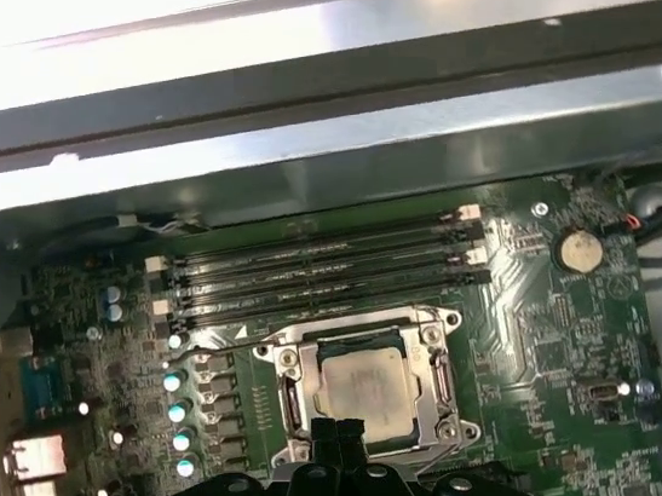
**The point at (243, 122) and the coin battery at (577, 249): which is further from the camera?
(A) the point at (243, 122)
(B) the coin battery at (577, 249)**
(B) the coin battery at (577, 249)

**What's the z-distance of the cpu cover at (289, 384) from the camera?
(A) 23.0 cm
(B) 13.3 cm
(C) 7.7 cm**
(A) 23.0 cm

**The point at (439, 369) is how far from the camera?
(A) 23.0 cm
(B) 39.7 cm**
(A) 23.0 cm

